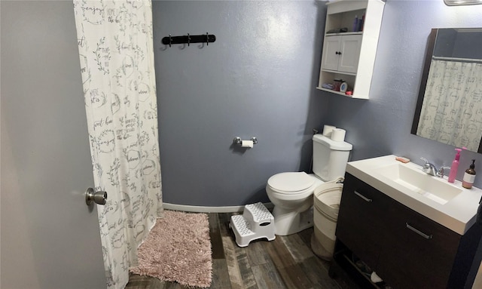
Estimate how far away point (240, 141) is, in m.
2.645
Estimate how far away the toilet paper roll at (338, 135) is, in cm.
251.8
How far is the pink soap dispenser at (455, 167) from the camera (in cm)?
164.8
